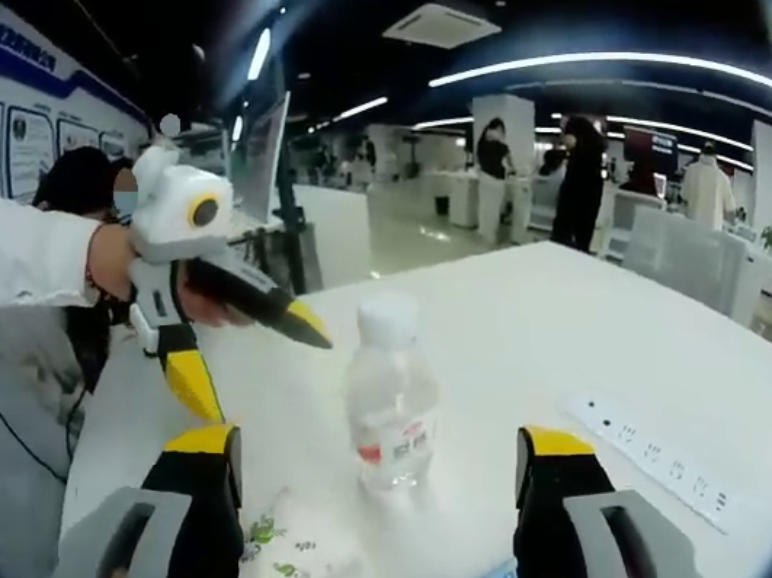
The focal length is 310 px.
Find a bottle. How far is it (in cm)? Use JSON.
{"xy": [391, 389], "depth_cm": 15.9}
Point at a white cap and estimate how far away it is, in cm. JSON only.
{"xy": [388, 315], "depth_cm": 15.0}
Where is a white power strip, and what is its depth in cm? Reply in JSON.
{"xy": [602, 424], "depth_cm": 24.0}
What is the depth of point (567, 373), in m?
0.326
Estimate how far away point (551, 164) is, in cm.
225.8
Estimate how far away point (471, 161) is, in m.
4.805
